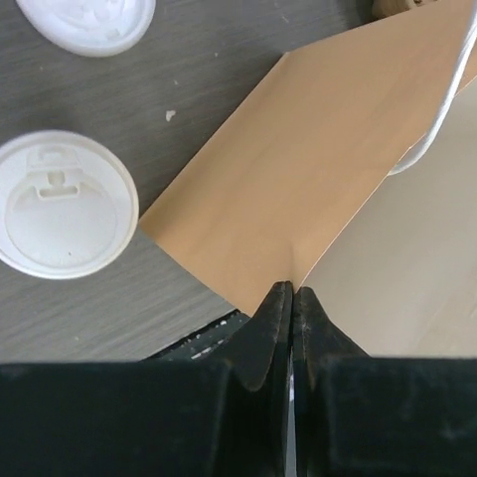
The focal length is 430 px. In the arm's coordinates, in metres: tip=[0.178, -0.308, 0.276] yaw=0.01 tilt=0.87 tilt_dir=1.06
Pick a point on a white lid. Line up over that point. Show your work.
White lid: at (54, 203)
Spot straight below the gripper: (156, 231)
Gap right in the picture ≈ -0.068 m
Gap up in the picture ≈ 0.026 m
Picture right, in the arm's axes = (cos(yaw), sin(yaw)) = (cos(0.01), sin(0.01)) = (1.000, 0.010)
Picture up, in the arm's axes = (-sin(yaw), cos(yaw)) = (-0.010, 1.000)
Move = gap right × picture right + gap up × picture up = -0.068 × (1.000, 0.010) + 0.026 × (-0.010, 1.000) = (-0.068, 0.025) m
Target = tip + move = (0.178, -0.308) + (-0.068, 0.025) = (0.110, -0.283) m
Distance to move = √((-0.068)² + 0.025²) = 0.072 m
Already lined up (within 0.02 m)? 0.072 ≥ 0.02, so no
